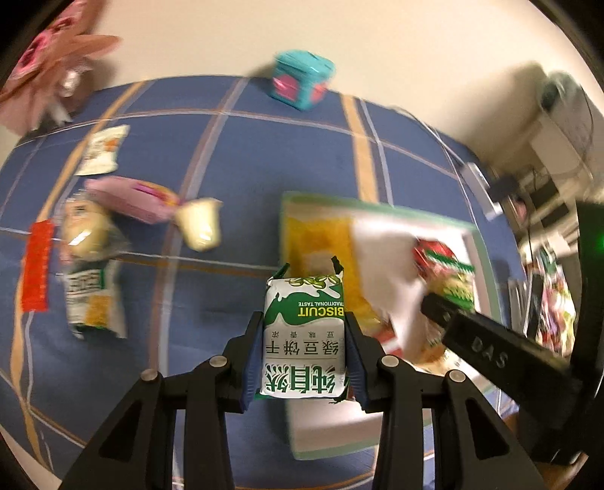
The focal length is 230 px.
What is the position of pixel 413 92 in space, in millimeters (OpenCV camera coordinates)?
(239, -352, 353)

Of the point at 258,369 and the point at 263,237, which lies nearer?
the point at 258,369

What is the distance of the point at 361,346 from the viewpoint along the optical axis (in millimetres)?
86

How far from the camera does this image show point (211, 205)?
0.185 m

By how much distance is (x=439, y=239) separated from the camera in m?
0.276

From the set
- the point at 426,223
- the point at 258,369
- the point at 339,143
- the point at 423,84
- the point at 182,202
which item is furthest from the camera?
the point at 423,84

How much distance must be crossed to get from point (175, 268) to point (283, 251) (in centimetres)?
10.0

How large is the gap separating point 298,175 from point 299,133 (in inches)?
3.15

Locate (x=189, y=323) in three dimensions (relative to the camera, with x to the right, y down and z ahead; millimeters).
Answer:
(-93, 54, 173)

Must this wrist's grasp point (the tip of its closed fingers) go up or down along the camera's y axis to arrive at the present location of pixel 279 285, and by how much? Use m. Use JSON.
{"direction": "up", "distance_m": 0.022}

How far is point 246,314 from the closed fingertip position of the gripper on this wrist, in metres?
0.074

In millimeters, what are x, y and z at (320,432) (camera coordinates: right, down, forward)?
(17, 151, 160)

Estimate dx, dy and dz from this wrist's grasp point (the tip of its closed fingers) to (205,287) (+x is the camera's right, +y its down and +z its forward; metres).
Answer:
(-0.082, -0.010, 0.057)

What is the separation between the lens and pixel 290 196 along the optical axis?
206mm

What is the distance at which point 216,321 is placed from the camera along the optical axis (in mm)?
179

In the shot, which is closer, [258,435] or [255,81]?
[258,435]

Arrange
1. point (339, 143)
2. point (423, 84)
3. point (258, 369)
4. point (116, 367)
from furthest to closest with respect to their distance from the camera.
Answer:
point (423, 84) > point (339, 143) > point (116, 367) > point (258, 369)

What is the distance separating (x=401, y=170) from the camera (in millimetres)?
307

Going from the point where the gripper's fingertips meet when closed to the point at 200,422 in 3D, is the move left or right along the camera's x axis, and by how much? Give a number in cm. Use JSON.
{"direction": "left", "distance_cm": 2.7}

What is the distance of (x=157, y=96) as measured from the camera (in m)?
0.266

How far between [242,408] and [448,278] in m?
0.171

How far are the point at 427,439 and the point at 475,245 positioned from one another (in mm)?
272

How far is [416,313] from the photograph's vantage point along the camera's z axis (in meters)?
0.224

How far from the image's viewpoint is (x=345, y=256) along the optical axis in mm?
177

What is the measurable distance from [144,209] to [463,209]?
44.6cm

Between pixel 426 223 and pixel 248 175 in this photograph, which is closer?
pixel 248 175

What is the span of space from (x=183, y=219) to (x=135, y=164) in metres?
0.137
